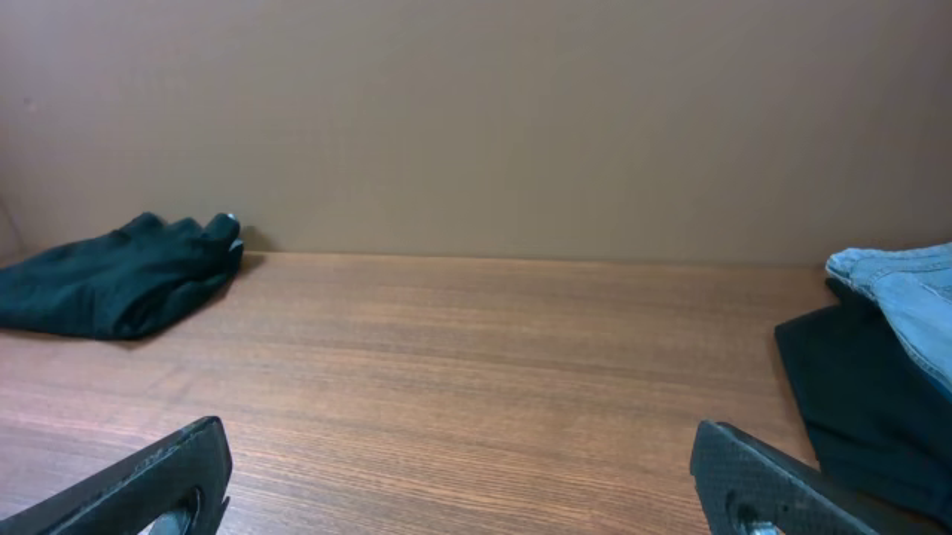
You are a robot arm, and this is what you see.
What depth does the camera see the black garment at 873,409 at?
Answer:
about 32.9 cm
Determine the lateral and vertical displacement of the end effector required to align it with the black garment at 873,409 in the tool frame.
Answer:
right 27.6 cm; down 15.6 cm
